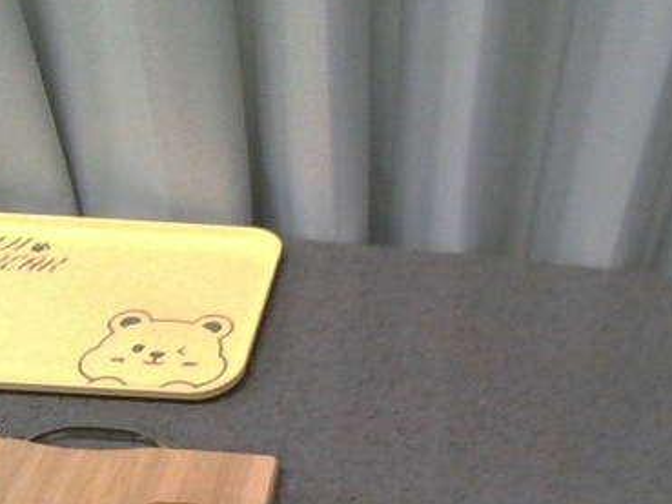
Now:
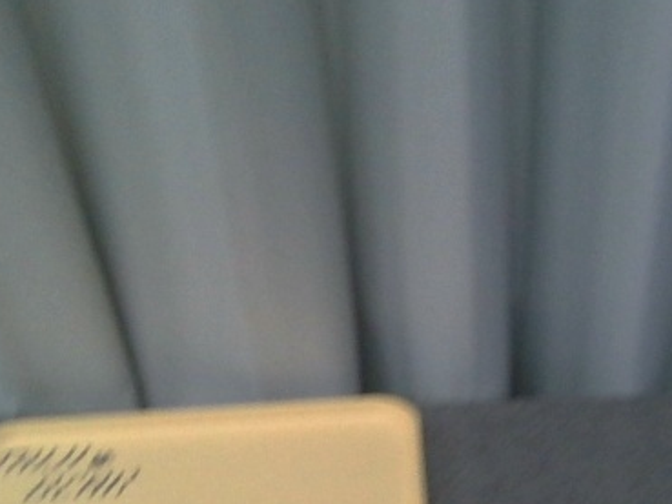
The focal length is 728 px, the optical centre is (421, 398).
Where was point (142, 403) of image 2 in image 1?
[78, 212]
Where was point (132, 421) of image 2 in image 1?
[63, 222]
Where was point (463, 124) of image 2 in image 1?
[329, 17]
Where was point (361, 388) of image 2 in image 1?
[251, 222]
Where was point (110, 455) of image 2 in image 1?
[46, 246]
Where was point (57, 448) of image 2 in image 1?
[7, 236]
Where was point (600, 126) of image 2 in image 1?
[440, 32]
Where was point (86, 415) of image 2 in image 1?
[33, 214]
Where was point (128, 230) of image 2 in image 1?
[70, 66]
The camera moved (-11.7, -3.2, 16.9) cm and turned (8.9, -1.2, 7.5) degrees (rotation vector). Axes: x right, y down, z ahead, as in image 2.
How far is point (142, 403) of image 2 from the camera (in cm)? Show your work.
Same point in image 1: (78, 212)
Lens distortion: small
With the camera's turn undone = (78, 212) rotated by (-8.9, 1.2, -7.5) degrees = (90, 373)
Shift in x = 90 - 142 = -52 px
Pixels from centre = 90 - 421 = -331 px
Depth = (focal length * move right - pixels from centre * move ahead) / shift = (728 * (-11.7) - (-331) * 16.9) / (-52) = (-8517.6 - (-5593.9)) / (-52) = -2923.7 / (-52) = 56.2 cm
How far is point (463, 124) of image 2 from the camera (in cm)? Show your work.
Same point in image 1: (329, 17)
Lens distortion: small
With the camera's turn undone = (329, 17) rotated by (-8.9, 1.2, -7.5) degrees = (311, 165)
Shift in x = 311 - 463 = -152 px
Pixels from centre = 311 - 421 = -110 px
Depth = (focal length * move right - pixels from centre * move ahead) / shift = (728 * (-11.7) - (-110) * 16.9) / (-152) = (-8517.6 - (-1859)) / (-152) = -6658.6 / (-152) = 43.8 cm
